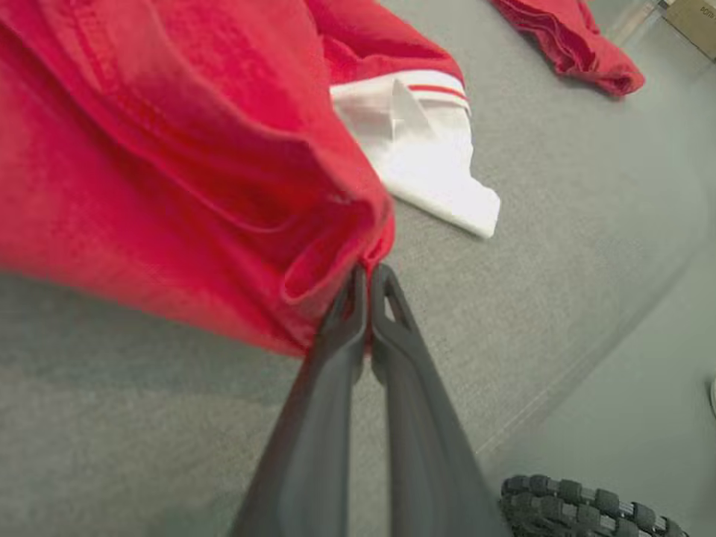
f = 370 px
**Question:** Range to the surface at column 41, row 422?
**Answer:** Approx. 11.8 centimetres.

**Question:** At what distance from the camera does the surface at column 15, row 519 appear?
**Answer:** Approx. 10.6 centimetres.

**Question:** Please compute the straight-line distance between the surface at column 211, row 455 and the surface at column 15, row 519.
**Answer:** Approx. 5.9 centimetres.

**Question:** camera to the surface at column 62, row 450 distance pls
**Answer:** Approx. 11.7 centimetres.

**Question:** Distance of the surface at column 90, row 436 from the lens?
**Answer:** Approx. 12.1 centimetres.

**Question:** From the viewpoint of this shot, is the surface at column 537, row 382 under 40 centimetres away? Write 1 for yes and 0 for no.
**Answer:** 1

